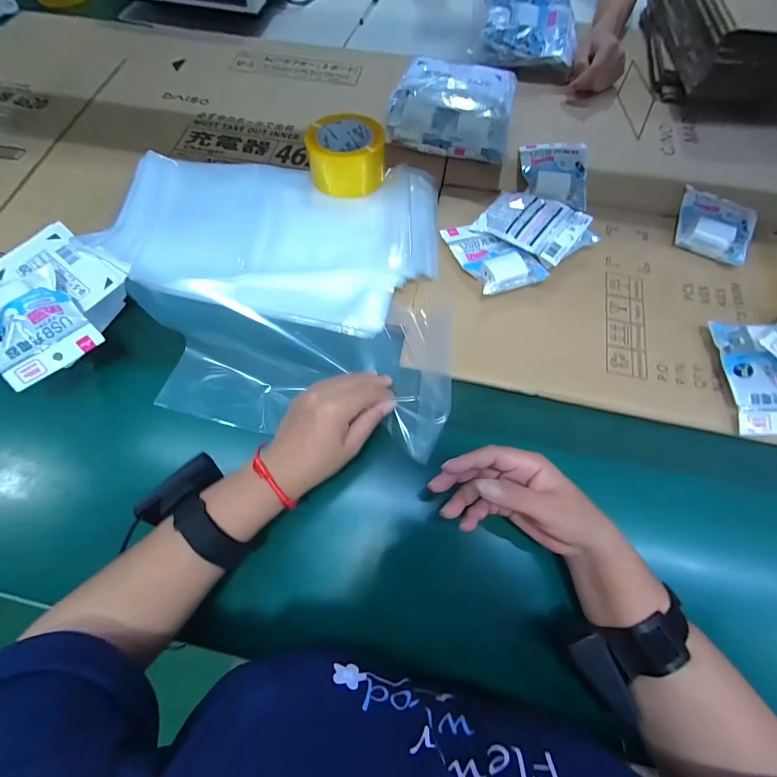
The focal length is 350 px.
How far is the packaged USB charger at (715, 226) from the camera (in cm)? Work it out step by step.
Edges: (678, 213), (751, 241)
Real span ~ 11.0 cm
Apparent span = sqrt((751 - 678)**2 + (241 - 213)**2) = 78 px
Distance = focal length * real span / apparent span = 350 * 11.0 / 78 = 49.4 cm
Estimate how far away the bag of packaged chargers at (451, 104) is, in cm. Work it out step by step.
Edges: (389, 99), (510, 118)
Real span ~ 18.7 cm
Apparent span = sqrt((510 - 389)**2 + (118 - 99)**2) = 122 px
Distance = focal length * real span / apparent span = 350 * 18.7 / 122 = 53.6 cm
